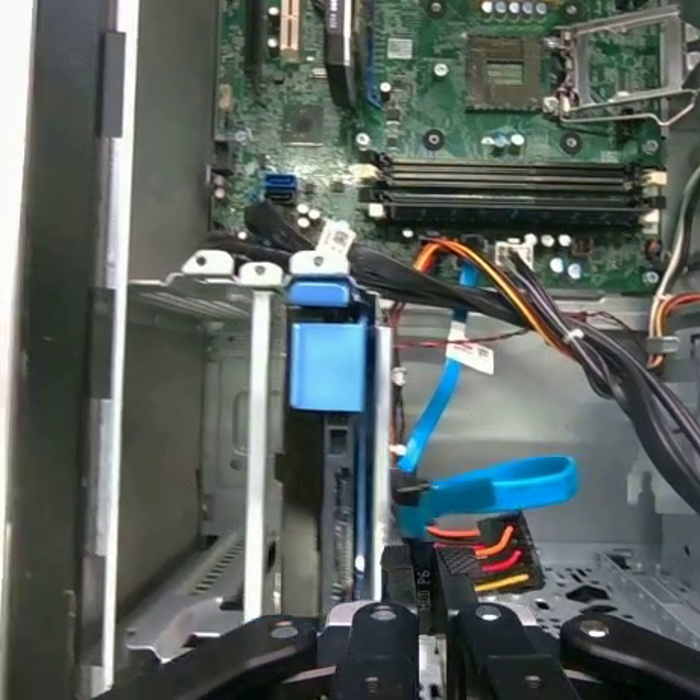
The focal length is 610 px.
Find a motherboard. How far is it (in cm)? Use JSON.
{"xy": [387, 100], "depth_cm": 32.6}
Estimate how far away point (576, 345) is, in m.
0.263
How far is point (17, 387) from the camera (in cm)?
16.6
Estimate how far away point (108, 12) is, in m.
0.174
